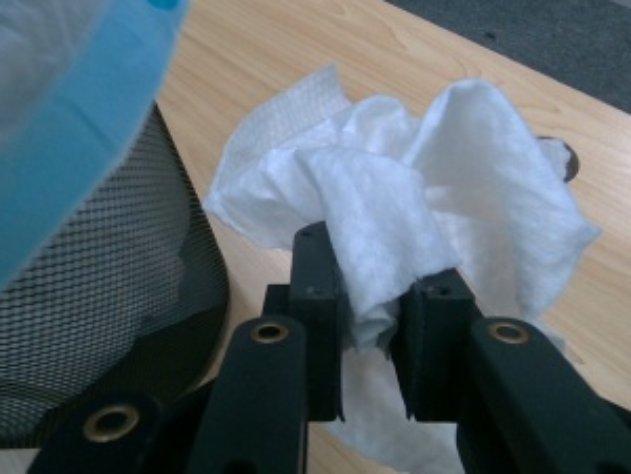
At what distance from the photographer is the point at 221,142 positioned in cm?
41.9

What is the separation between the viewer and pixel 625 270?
1.075ft

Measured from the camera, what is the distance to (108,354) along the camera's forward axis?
220mm

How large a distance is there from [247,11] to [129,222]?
389 mm

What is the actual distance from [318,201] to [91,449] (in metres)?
0.076

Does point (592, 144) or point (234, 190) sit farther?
point (592, 144)

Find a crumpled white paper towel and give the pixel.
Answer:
(421, 192)

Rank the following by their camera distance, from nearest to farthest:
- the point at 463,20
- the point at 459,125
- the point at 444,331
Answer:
1. the point at 444,331
2. the point at 459,125
3. the point at 463,20

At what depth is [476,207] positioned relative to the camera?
110 mm

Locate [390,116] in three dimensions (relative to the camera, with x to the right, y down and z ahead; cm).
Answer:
(2.1, -3.4, 12.8)

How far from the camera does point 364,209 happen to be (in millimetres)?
94

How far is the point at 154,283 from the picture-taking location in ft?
0.787

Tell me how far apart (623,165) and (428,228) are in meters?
0.366

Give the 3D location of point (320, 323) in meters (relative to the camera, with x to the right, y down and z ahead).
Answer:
(0.001, 0.015, 0.079)

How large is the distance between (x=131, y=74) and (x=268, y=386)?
0.308 feet

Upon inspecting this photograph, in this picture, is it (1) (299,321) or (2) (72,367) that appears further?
(2) (72,367)

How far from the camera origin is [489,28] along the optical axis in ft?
4.436

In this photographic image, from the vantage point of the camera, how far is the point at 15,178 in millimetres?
99
